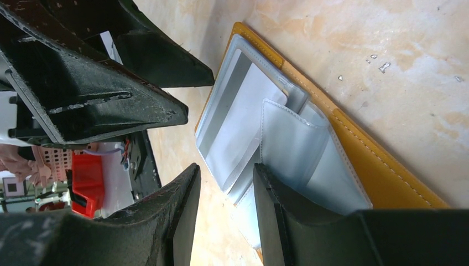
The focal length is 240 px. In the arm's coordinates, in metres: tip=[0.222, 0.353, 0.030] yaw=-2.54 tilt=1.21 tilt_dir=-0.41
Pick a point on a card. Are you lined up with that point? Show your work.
Card: at (235, 119)
Going straight down, the gripper lands at: (241, 166)
Offset right in the picture ≈ -0.004 m
Offset up in the picture ≈ 0.031 m
Picture right, in the arm's axes = (cos(yaw), sin(yaw)) = (cos(-2.54), sin(-2.54)) = (-0.824, -0.566)
Picture up, in the arm's axes = (-sin(yaw), cos(yaw)) = (0.566, -0.824)
Move = offset right × picture right + offset up × picture up = -0.004 × (-0.824, -0.566) + 0.031 × (0.566, -0.824) = (0.021, -0.023) m
New position = tip + move = (0.222, 0.353) + (0.021, -0.023) = (0.243, 0.330) m
Distance to move = √(0.021² + (-0.023)²) = 0.031 m
Lined up (within 0.02 m)? 0.031 ≥ 0.02, so no
